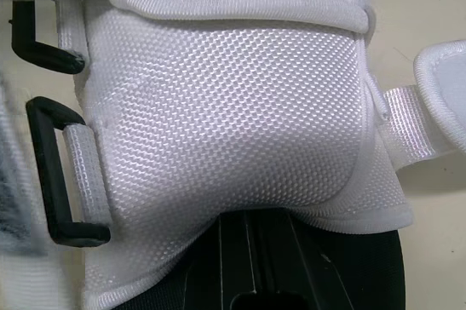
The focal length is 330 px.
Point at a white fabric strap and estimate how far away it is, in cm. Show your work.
Position in the image: (413, 140)
Endpoints: (394, 89), (424, 160)
Size in pixels = sqrt((424 - 394)^2 + (160 - 89)^2) = 77 px
Real size: about 2.2 cm
Depth = focal length * real size / size in pixels = 330 * 2.2 / 77 = 9.4 cm
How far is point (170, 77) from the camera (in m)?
0.070
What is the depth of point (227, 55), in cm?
6.9
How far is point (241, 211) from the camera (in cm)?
7.3
